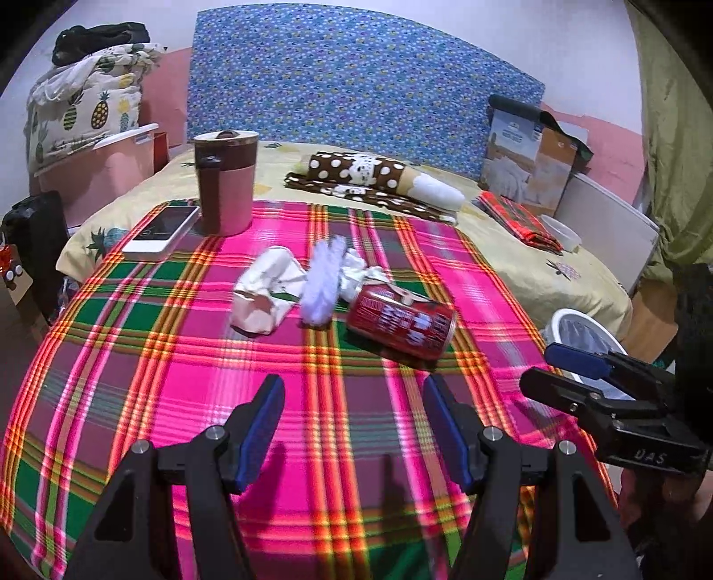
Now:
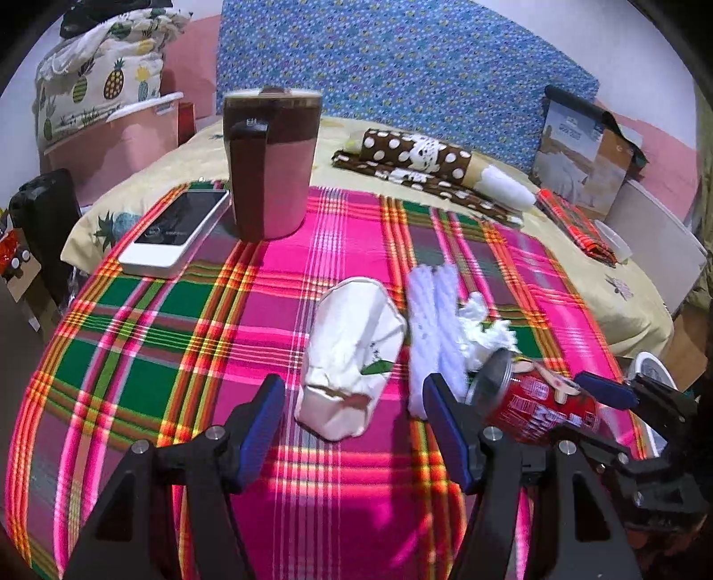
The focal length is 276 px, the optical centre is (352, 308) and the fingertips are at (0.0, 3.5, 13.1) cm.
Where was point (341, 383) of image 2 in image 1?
[251, 288]
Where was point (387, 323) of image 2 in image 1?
[293, 272]
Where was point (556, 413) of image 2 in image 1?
[404, 311]
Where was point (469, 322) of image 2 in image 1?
[349, 269]
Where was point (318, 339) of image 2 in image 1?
[244, 274]
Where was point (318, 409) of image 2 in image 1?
[239, 308]
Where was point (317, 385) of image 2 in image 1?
[238, 290]
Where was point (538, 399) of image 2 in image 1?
[386, 301]
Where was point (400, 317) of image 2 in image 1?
[303, 271]
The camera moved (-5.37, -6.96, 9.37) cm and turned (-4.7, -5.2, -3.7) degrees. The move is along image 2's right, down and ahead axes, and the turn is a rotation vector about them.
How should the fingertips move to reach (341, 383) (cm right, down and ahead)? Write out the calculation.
Same point in image 1: (251, 288)
Lens distortion: small
Without the rotation = (251, 288) rotated by (4.7, 5.2, 3.7) degrees = (280, 260)
Shift in y = 260 - 383 = -123 px
Pixels from centre = 260 - 308 = -48 px
Depth = (focal length × move down - pixels from centre × move ahead) / shift = (276 × (-6.96) - (-48) × 9.37) / (-123) = (-1920.96 - (-449.76)) / (-123) = -1471.2 / (-123) = 12.0 cm
Right of the camera = (x - centre x) × depth / focal length = (341 - 352) × 12.0 / 276 = -0.5 cm
Down from the camera = (y - centre y) × depth / focal length = (383 - 308) × 12.0 / 276 = 3.3 cm
From the fingertips = (right, down, depth) - fingertips = (-0.5, 3.3, 12.0) - (0.0, 3.5, 13.1) = (-0.5, -0.2, -1.1) cm
Between the fingers? yes
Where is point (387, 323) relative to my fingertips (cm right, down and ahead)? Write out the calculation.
Same point in image 1: (293, 272)
Lens distortion: small
Without the rotation = (293, 272) rotated by (4.7, 5.2, 3.7) degrees = (321, 246)
Shift in y = 246 - 323 = -77 px
Pixels from centre = 246 - 308 = -62 px
Depth = (focal length × move down - pixels from centre × move ahead) / shift = (276 × (-6.96) - (-62) × 9.37) / (-77) = (-1920.96 - (-580.94)) / (-77) = -1340.02 / (-77) = 17.4 cm
Right of the camera = (x - centre x) × depth / focal length = (387 - 352) × 17.4 / 276 = 2.2 cm
Down from the camera = (y - centre y) × depth / focal length = (323 - 308) × 17.4 / 276 = 0.9 cm
From the fingertips = (right, down, depth) - fingertips = (2.2, 0.9, 17.4) - (0.0, 3.5, 13.1) = (2.2, -2.6, 4.3) cm
Between the fingers? no
